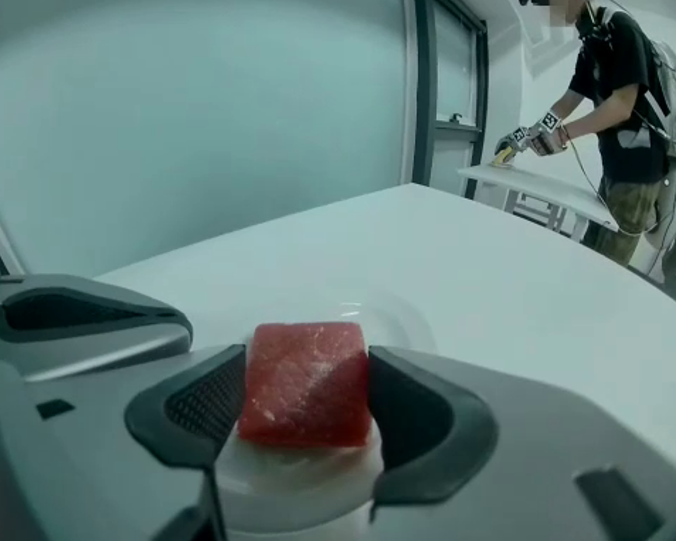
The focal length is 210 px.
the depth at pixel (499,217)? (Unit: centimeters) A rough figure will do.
36 centimeters
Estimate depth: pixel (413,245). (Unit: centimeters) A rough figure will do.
27 centimeters
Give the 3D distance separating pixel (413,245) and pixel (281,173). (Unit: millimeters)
557 millimeters
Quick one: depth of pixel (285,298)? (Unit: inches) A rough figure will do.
8 inches
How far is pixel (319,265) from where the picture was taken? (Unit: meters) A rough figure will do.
0.24 meters
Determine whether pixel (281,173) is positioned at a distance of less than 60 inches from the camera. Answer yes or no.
Yes
